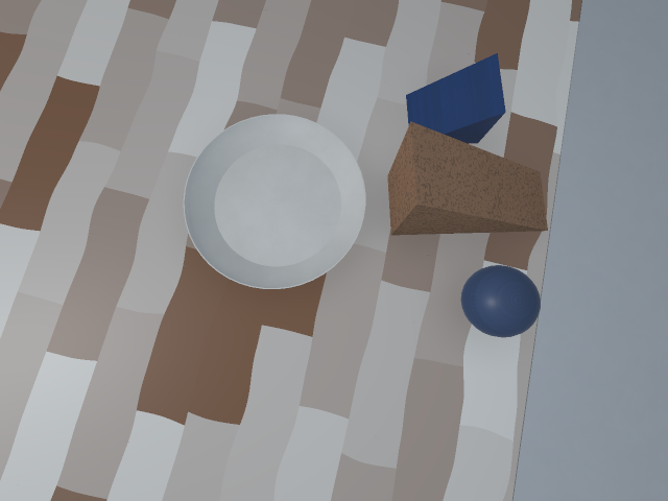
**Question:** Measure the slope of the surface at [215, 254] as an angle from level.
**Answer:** 40 deg.

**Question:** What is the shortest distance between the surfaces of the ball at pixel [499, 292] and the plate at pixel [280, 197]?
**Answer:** 9.9cm.

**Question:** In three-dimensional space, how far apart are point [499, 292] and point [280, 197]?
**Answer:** 20.4cm.

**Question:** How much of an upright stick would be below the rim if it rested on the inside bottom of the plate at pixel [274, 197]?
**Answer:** 1.7cm.

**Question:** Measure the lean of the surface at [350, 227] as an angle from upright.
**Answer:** 50 deg.

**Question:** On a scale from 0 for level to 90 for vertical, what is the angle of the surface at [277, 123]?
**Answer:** 42 deg.

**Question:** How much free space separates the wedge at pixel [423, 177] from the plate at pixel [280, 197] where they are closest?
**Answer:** 2.4cm.

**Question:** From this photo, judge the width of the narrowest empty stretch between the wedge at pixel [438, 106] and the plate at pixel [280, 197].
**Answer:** 6.4cm.

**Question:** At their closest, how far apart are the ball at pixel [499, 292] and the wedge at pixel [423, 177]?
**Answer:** 3.5cm.

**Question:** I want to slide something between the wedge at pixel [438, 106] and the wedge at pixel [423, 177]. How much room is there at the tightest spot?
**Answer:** 3.0cm.

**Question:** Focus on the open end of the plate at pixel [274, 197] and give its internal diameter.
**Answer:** 16.0cm.

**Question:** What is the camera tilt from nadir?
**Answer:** 10 deg.

